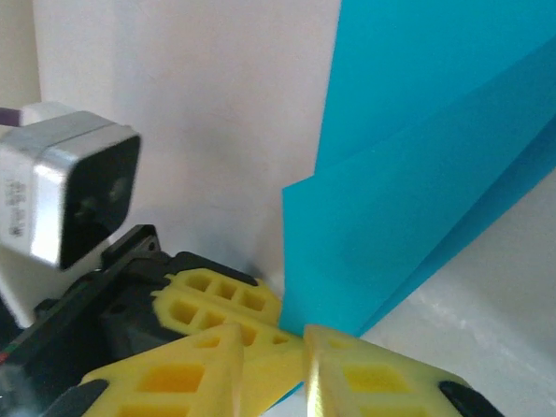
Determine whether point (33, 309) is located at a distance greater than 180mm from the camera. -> No.
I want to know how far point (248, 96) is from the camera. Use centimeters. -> About 16.0cm from the camera.
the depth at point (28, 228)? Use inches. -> Close to 4.5in.
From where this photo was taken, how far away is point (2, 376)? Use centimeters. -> The depth is 11.0cm.
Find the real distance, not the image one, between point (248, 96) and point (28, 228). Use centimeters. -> They're about 9.8cm apart.
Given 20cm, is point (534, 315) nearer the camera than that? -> Yes.
